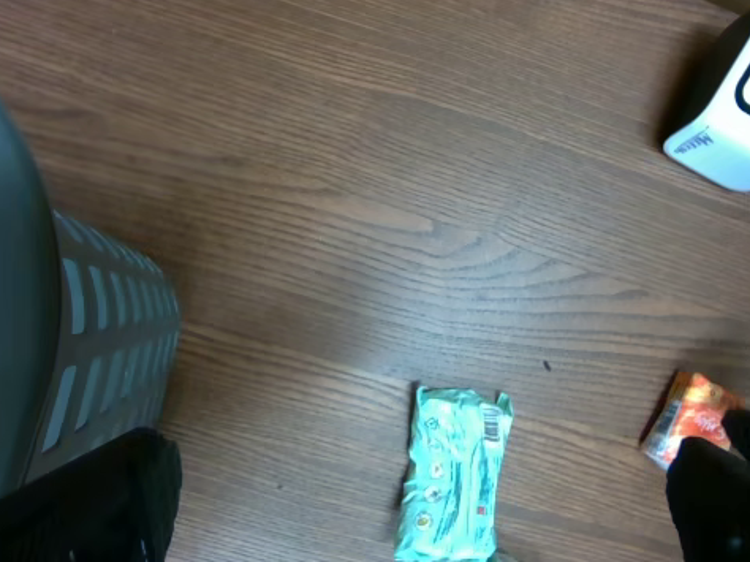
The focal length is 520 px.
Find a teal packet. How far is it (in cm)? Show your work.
Position in the image: (459, 421)
Opposite edges: (408, 471), (498, 482)
Span in pixels = √((498 - 408)² + (482 - 471)²) = 91 px
True span ≈ 6.5 cm
Distance = focal length · true span / span in pixels = 520 · 6.5 / 91 = 37.1 cm
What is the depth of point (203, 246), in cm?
37.1
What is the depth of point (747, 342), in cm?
43.6
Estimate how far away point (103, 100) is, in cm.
36.4
